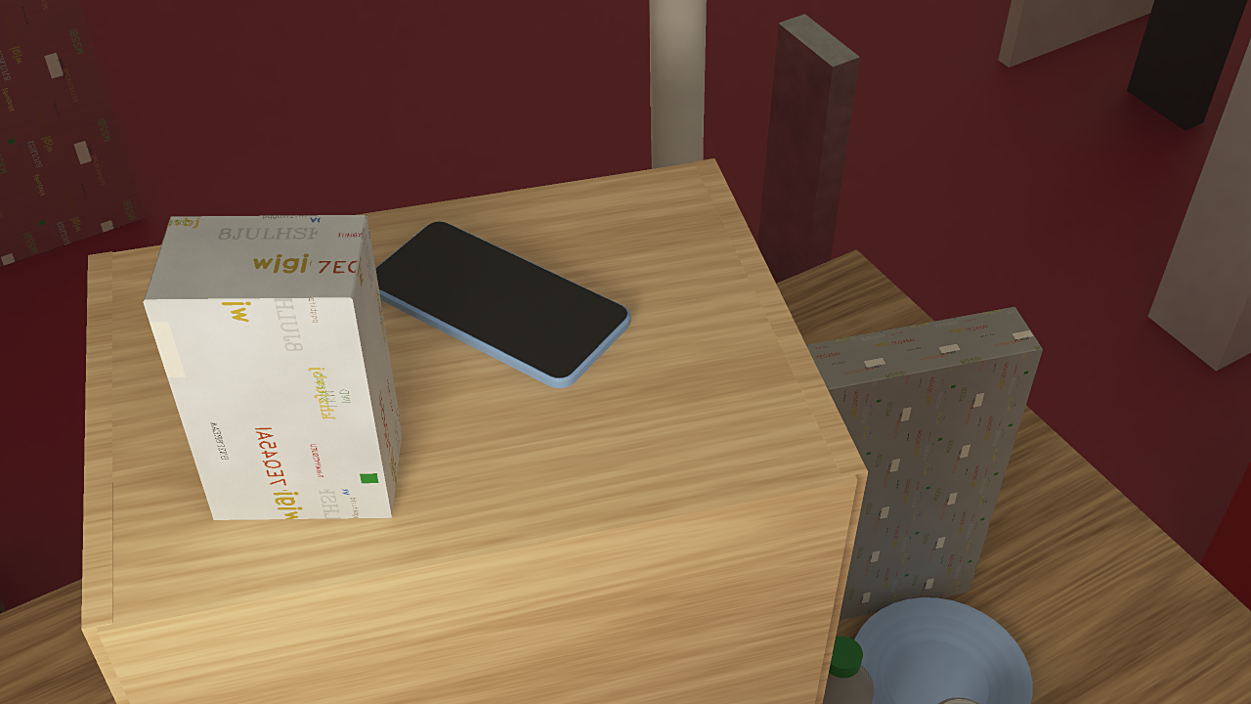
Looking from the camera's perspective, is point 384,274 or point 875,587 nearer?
point 384,274

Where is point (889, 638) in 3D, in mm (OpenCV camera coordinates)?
(242, 262, 1293)

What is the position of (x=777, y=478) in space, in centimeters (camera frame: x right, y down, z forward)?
(8.4, 7.0, 77.7)

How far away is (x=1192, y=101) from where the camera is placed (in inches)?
128.98

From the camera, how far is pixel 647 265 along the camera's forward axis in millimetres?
900

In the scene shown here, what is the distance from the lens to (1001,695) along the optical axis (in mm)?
1252

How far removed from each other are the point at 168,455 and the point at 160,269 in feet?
0.548

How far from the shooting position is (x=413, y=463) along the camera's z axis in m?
0.783

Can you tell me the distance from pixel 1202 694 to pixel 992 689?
0.189 meters

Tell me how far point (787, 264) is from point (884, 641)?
65.89 inches

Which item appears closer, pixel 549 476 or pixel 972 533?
pixel 549 476

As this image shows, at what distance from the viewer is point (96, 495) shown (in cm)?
76.5

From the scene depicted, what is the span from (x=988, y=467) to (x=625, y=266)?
18.15 inches

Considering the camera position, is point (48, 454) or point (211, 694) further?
point (48, 454)

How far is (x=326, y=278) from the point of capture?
65.1cm

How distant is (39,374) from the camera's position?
9.032ft

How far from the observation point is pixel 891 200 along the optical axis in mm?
3144
